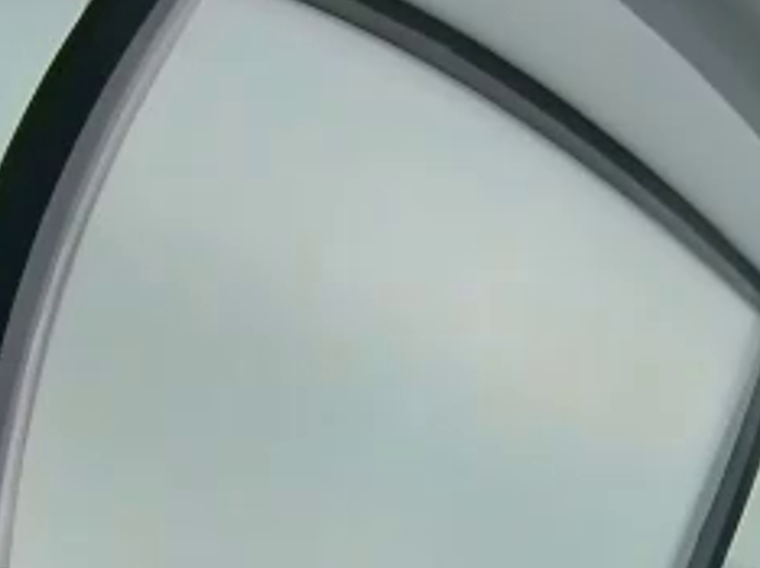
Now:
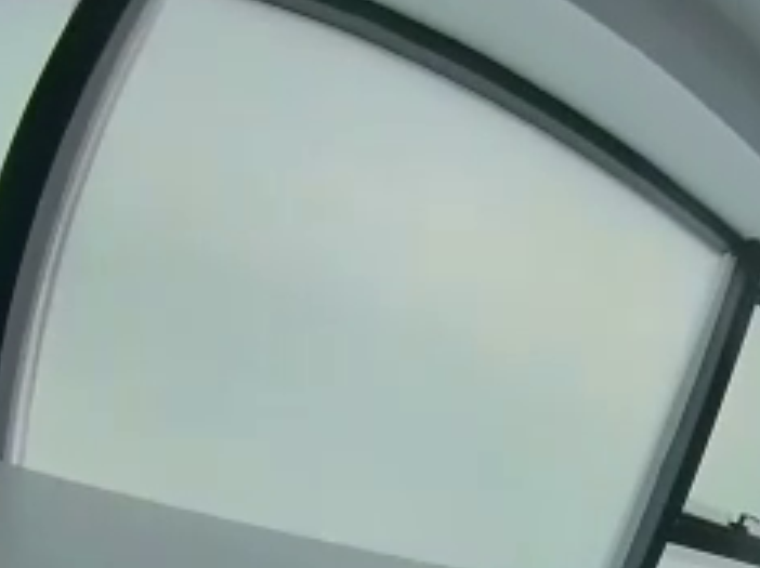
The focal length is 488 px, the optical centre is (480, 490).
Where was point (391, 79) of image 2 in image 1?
[458, 111]
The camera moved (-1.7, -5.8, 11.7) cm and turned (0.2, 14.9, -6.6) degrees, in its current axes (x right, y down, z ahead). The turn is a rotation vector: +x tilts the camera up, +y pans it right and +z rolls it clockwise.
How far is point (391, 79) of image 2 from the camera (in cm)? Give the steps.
In image 1: (458, 111)
Lens distortion: too large to triangulate
Depth by eye ~ 66.6 cm
